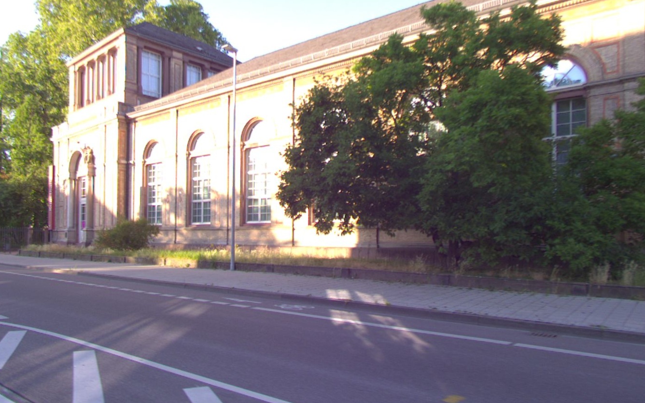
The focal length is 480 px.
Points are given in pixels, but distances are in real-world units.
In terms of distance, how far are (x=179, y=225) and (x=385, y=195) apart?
749 inches

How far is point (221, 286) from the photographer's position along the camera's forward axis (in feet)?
46.3

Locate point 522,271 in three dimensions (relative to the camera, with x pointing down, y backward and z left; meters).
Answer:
(1.99, -14.40, -5.80)

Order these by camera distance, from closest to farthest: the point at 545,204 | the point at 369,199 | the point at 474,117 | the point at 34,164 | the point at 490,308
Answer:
the point at 490,308 → the point at 474,117 → the point at 545,204 → the point at 369,199 → the point at 34,164

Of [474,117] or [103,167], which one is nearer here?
[474,117]

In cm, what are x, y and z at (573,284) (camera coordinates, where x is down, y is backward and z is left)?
(195, -1194, -600)

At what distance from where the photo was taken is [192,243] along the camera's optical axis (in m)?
29.1

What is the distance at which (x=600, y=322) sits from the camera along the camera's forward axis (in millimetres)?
8655

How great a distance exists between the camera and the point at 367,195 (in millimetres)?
14952

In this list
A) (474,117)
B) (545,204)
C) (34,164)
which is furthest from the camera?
(34,164)

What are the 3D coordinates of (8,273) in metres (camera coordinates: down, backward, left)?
(2.97, -19.62, 13.41)

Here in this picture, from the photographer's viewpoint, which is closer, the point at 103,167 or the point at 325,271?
the point at 325,271

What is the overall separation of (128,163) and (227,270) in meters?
18.6

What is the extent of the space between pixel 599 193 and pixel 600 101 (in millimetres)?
5937

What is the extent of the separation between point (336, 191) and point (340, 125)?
2.11m

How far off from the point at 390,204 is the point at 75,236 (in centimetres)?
3177

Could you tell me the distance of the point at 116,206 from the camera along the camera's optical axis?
109ft

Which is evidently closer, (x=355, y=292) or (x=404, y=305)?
(x=404, y=305)

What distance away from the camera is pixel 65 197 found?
39.1 metres

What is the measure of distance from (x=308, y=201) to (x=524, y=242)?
6.98 m

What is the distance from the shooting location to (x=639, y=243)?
13.0 meters

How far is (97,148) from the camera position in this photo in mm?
35755

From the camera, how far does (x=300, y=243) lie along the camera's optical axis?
2428 cm
